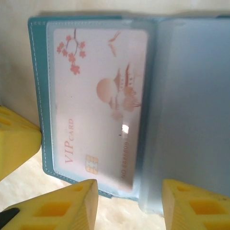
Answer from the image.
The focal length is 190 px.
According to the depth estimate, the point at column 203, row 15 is 0.081 m from the camera.
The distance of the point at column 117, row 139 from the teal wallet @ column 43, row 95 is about 0.057 m.
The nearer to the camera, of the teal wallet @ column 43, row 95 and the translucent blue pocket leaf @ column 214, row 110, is the translucent blue pocket leaf.
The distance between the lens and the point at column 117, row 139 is 0.104 m.
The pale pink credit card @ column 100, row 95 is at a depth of 0.103 m.
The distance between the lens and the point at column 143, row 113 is 0.094 m.
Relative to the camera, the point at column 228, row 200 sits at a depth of 0.065 m.
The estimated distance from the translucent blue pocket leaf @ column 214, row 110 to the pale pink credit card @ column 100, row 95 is 0.057 m.
